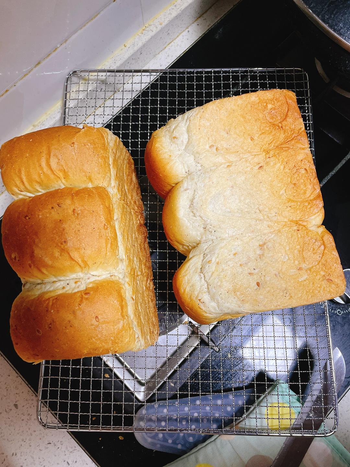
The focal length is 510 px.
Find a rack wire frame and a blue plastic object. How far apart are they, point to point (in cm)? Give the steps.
Rack wire frame: pixel (236, 337), depth ≈ 53.1 cm
Blue plastic object: pixel (189, 420), depth ≈ 49.2 cm
Difference across the image ≈ 8.8 cm
Depth difference = 53.1 - 49.2 = 3.9 cm
Total distance = sqrt(difference across the image^2 + depth difference^2) = sqrt(8.8^2 + 3.9^2) = 9.6 cm
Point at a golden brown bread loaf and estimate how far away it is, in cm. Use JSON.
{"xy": [243, 207], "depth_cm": 43.7}
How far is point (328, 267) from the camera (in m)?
0.426
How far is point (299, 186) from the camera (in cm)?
43.4
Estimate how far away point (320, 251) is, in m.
0.426
